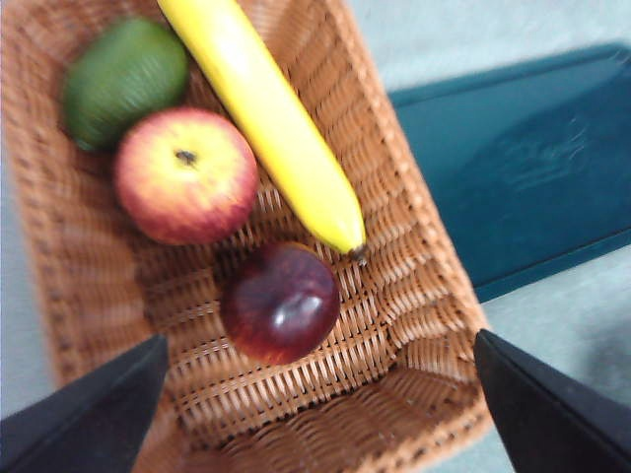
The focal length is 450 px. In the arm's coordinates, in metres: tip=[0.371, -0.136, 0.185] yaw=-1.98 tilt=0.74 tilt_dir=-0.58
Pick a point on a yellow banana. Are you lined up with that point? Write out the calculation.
Yellow banana: pixel (229, 49)
Where the gripper would land, going straight down: (287, 378)
Offset right in the image: about -0.041 m
Offset up in the image: about 0.168 m
Image right, in the arm's axes = (cos(yaw), sin(yaw)) = (cos(-1.98), sin(-1.98)) = (-0.398, -0.917)
Image up, in the arm's axes = (-sin(yaw), cos(yaw)) = (0.917, -0.398)
Move = offset right * image right + offset up * image up = -0.041 * (-0.398, -0.917) + 0.168 * (0.917, -0.398) = (0.170, -0.029) m
Target = tip + move = (0.371, -0.136) + (0.170, -0.029) = (0.541, -0.165) m
Distance to move = sqrt(0.170^2 + (-0.029)^2) = 0.172 m
Lined up (within 0.02 m)? 0.172 >= 0.02, so no
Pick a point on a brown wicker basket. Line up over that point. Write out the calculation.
Brown wicker basket: pixel (385, 398)
Where the gripper would land, going straight down: (287, 378)
Offset right in the image: about 0.054 m
Offset up in the image: about -0.011 m
Image right, in the arm's axes = (cos(yaw), sin(yaw)) = (cos(-1.98), sin(-1.98)) = (-0.398, -0.917)
Image up, in the arm's axes = (-sin(yaw), cos(yaw)) = (0.917, -0.398)
Move = offset right * image right + offset up * image up = 0.054 * (-0.398, -0.917) + (-0.011) * (0.917, -0.398) = (-0.032, -0.045) m
Target = tip + move = (0.371, -0.136) + (-0.032, -0.045) = (0.339, -0.181) m
Distance to move = sqrt((-0.032)^2 + (-0.045)^2) = 0.055 m
Lined up before moving (within 0.02 m)? 0.055 >= 0.02, so no
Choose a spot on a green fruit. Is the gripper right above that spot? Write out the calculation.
Green fruit: pixel (130, 76)
Where the gripper would land, going straight down: (287, 378)
Offset right in the image: about -0.090 m
Offset up in the image: about 0.146 m
Image right, in the arm's axes = (cos(yaw), sin(yaw)) = (cos(-1.98), sin(-1.98)) = (-0.398, -0.917)
Image up, in the arm's axes = (-sin(yaw), cos(yaw)) = (0.917, -0.398)
Move = offset right * image right + offset up * image up = -0.090 * (-0.398, -0.917) + 0.146 * (0.917, -0.398) = (0.170, 0.024) m
Target = tip + move = (0.371, -0.136) + (0.170, 0.024) = (0.541, -0.112) m
Distance to move = sqrt(0.170^2 + 0.024^2) = 0.172 m
Lined up (within 0.02 m)? 0.172 >= 0.02, so no
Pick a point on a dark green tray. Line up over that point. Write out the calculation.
Dark green tray: pixel (523, 147)
Where the gripper would land, going straight down: (287, 378)
Offset right in the image: about 0.175 m
Offset up in the image: about 0.170 m
Image right, in the arm's axes = (cos(yaw), sin(yaw)) = (cos(-1.98), sin(-1.98)) = (-0.398, -0.917)
Image up, in the arm's axes = (-sin(yaw), cos(yaw)) = (0.917, -0.398)
Move = offset right * image right + offset up * image up = 0.175 * (-0.398, -0.917) + 0.170 * (0.917, -0.398) = (0.086, -0.228) m
Target = tip + move = (0.371, -0.136) + (0.086, -0.228) = (0.457, -0.364) m
Distance to move = sqrt(0.086^2 + (-0.228)^2) = 0.244 m
Lined up before moving (within 0.02 m)? 0.244 >= 0.02, so no
